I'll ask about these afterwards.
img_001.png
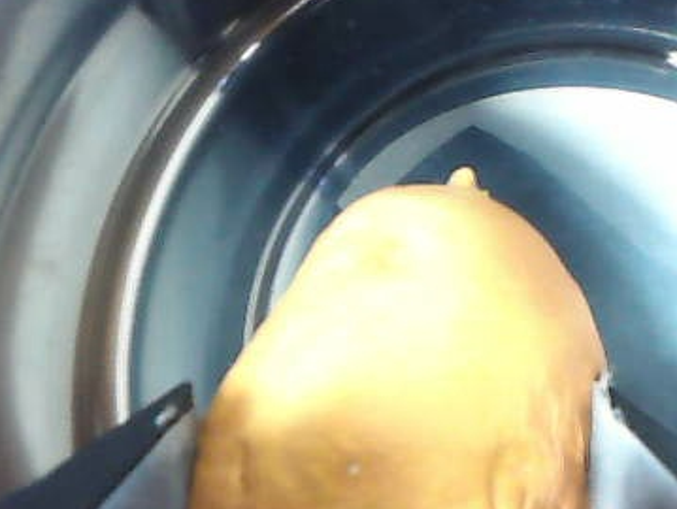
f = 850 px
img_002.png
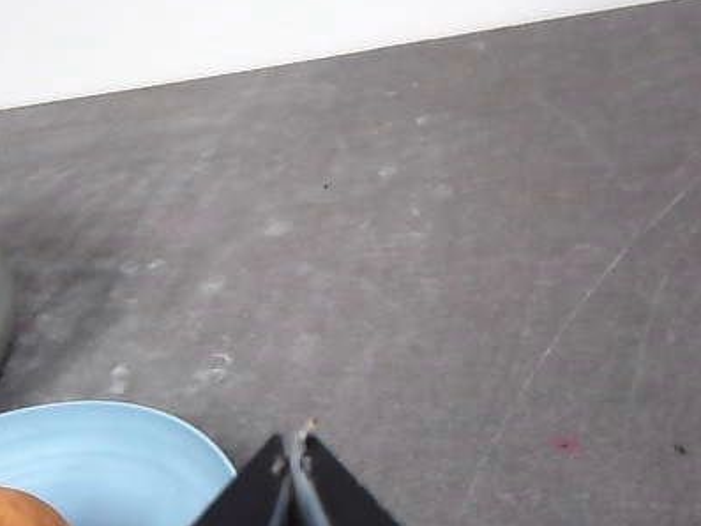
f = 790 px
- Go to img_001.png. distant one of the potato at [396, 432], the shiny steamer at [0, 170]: the shiny steamer
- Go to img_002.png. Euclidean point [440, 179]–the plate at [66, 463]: 10.8 in
